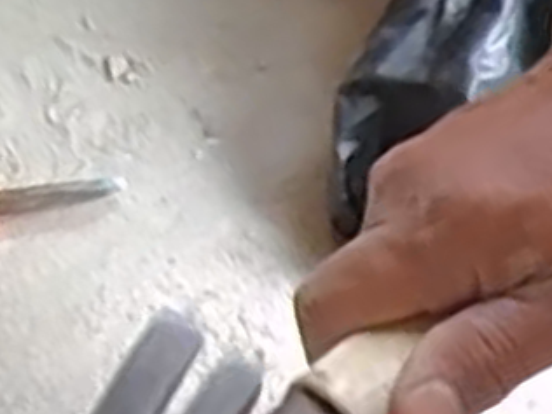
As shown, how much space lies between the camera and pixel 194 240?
674 mm

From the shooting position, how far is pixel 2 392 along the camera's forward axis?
623mm

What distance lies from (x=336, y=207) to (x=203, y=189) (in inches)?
3.08

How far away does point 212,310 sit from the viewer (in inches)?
25.36

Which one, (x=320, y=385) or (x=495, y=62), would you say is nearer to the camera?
(x=320, y=385)

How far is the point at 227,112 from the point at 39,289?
0.165 meters

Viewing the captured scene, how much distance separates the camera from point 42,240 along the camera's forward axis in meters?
0.676

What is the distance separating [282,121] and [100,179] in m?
0.116

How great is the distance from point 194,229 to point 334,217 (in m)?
0.079

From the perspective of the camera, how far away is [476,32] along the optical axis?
0.627 metres

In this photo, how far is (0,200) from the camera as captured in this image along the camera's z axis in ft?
2.233

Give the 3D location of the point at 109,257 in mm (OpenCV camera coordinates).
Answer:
(-93, 28, 669)

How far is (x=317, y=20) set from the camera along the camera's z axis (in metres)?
0.780

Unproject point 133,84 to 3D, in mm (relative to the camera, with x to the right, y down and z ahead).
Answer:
(-89, -77, 751)

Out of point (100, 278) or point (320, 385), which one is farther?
point (100, 278)

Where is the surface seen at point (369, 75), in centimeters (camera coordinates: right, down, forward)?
(5.0, -7.0, 64.3)

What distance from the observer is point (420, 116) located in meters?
0.647

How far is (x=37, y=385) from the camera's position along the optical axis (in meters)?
0.624

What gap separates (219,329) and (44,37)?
252mm

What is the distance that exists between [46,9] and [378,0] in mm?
220
